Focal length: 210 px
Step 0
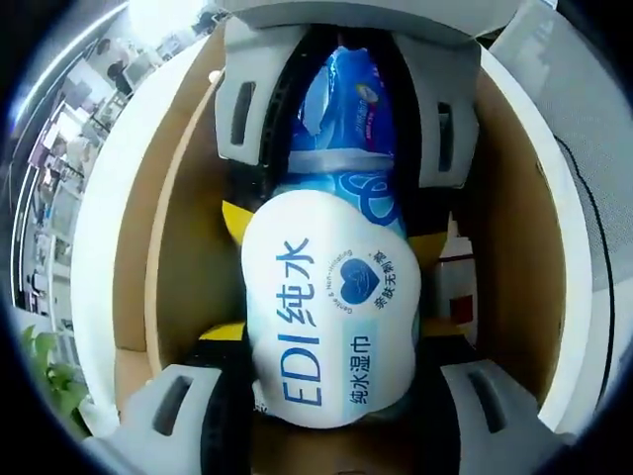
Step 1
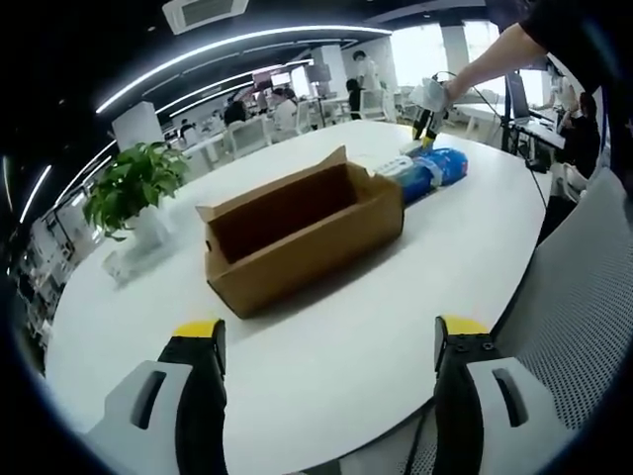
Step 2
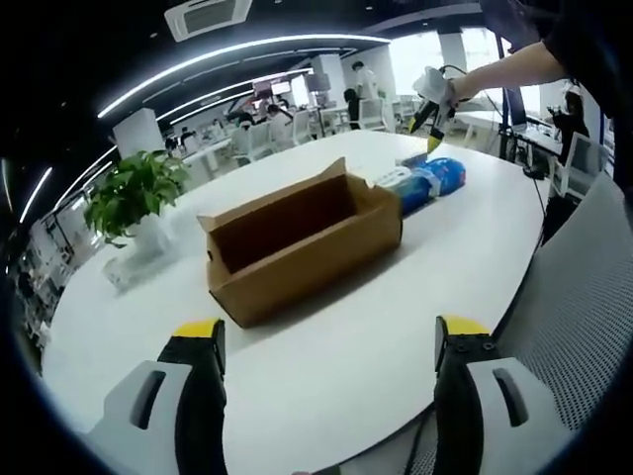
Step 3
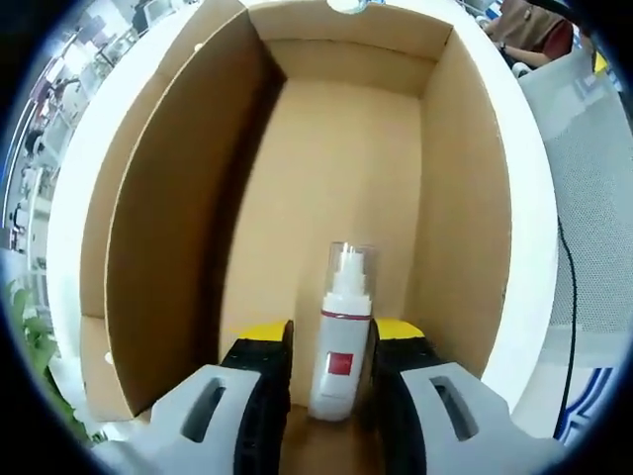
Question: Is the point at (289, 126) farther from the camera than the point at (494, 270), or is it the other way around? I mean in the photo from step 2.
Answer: The point at (289, 126).

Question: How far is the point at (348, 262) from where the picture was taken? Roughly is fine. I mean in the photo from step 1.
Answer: 0.30 m.

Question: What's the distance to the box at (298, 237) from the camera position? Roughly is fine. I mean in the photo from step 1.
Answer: 0.24 m.

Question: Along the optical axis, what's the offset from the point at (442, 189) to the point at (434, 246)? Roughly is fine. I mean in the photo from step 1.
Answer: -0.12 m.

